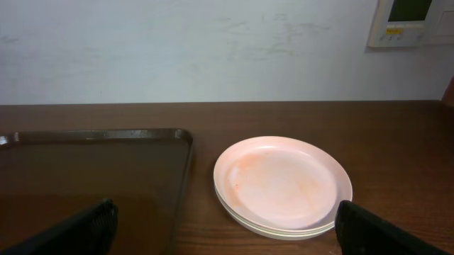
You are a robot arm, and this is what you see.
How far laterally do the gripper fingers have to travel to be aligned with the black tray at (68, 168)? Answer: left 28 cm
what's the forward distance to the black tray from the fingertips along the approach axis Answer: 26 cm
